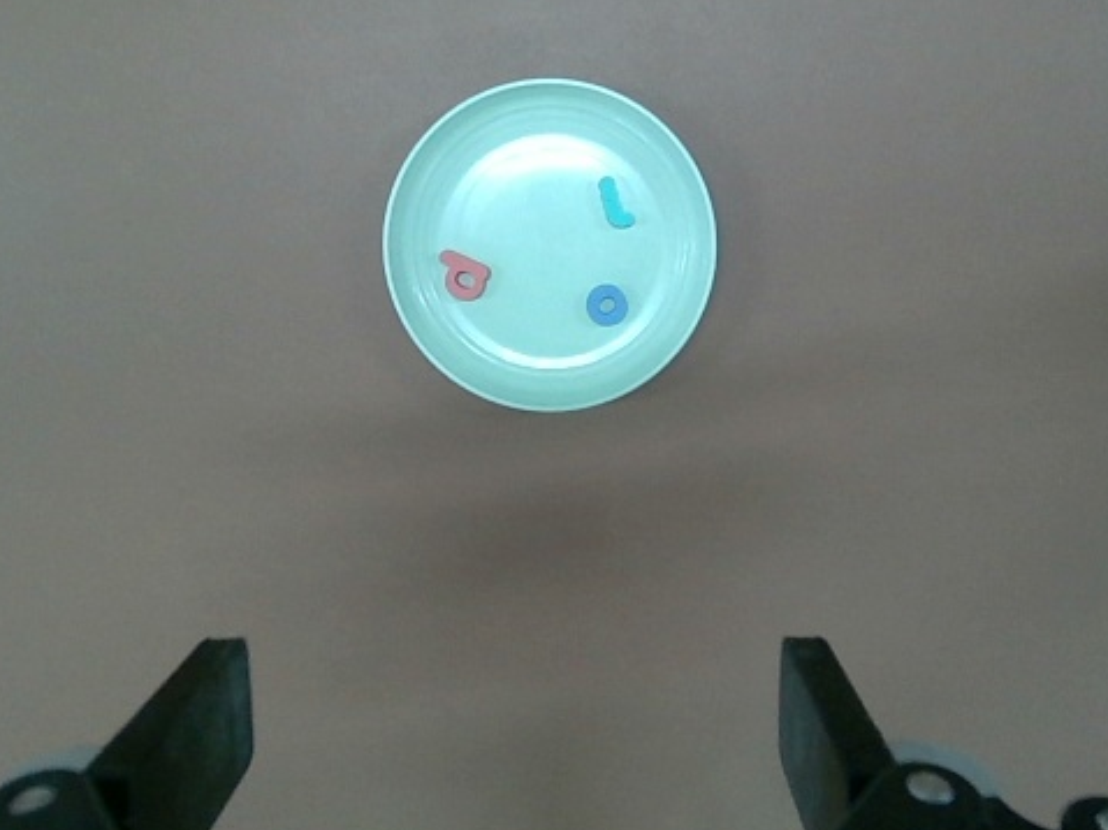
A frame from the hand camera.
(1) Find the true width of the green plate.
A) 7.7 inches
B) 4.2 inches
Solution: A
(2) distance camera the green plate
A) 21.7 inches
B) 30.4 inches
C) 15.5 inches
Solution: A
